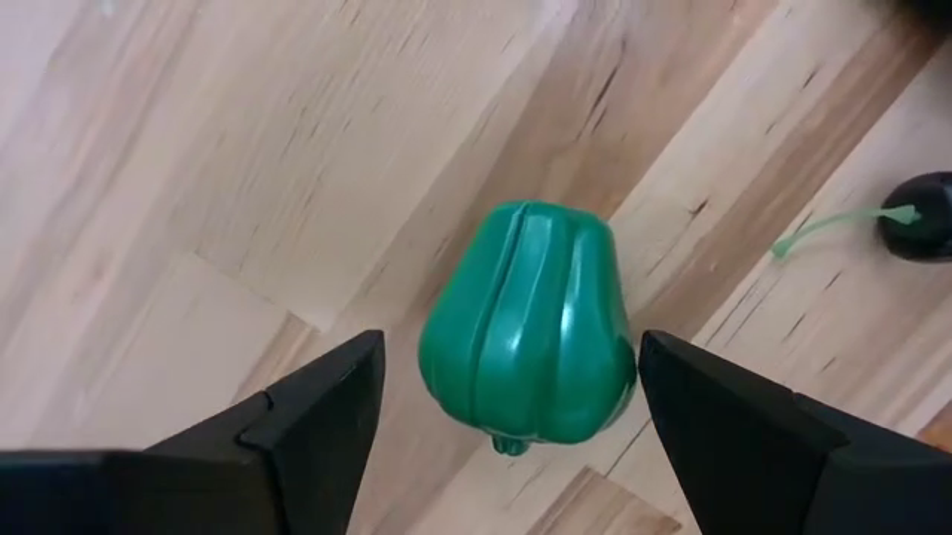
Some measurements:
If this photo were mirrored left-to-right, would the glossy green toy bell pepper at <524, 323> then appear to the left of the thin green stem at <896, 214>? no
Suppose I rotate this shot 90° clockwise to make it portrait. Will the glossy green toy bell pepper at <524, 323> sit lower or higher in the frame than the thin green stem at <896, 214>? higher
